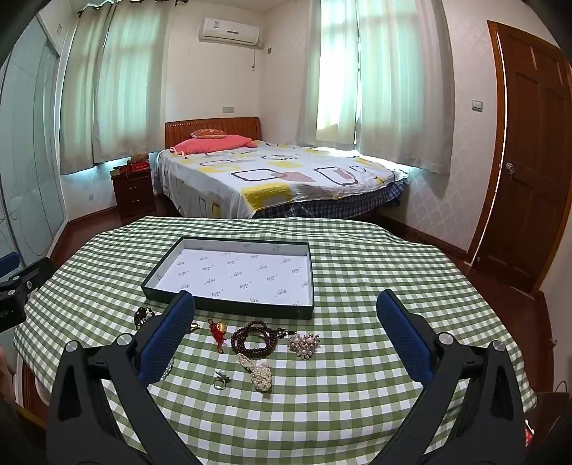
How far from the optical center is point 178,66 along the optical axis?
192.3cm

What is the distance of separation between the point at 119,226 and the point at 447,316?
2.473m

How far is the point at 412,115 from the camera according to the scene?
1331 millimetres

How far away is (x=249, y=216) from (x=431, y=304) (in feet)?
2.101

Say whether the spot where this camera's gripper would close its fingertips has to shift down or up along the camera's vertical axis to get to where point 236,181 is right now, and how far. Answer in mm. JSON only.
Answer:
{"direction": "up", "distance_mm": 248}

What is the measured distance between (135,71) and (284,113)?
6.486 ft

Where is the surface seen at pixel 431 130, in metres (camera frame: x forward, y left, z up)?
(1.255, -1.085, 0.746)

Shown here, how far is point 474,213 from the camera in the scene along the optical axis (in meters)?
1.213

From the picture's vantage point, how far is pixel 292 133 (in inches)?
98.69

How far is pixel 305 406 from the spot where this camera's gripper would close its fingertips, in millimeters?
207

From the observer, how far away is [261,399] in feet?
0.735

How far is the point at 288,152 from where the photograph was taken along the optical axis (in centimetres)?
188.4

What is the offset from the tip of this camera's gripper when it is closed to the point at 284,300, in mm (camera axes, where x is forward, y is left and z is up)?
(268, 4, -93)

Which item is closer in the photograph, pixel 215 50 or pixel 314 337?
pixel 314 337

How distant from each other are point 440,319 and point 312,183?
0.803m

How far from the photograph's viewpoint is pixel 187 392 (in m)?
0.217

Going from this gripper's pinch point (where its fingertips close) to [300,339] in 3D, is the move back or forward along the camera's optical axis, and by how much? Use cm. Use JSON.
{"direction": "forward", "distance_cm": 17.2}

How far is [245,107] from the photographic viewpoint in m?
2.744

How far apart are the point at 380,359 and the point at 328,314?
0.127 metres

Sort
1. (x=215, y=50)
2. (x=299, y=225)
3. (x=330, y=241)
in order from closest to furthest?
(x=330, y=241) < (x=299, y=225) < (x=215, y=50)

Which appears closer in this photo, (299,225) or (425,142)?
(299,225)

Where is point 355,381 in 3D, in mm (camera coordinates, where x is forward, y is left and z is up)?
(245, -98, -211)

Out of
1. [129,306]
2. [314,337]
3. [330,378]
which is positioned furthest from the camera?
[129,306]

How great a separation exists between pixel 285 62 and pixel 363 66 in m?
1.239

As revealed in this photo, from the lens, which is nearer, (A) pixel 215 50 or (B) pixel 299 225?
(B) pixel 299 225

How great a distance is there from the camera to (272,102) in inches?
103.50

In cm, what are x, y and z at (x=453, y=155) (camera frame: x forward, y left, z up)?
(123.8, -126.4, 56.7)
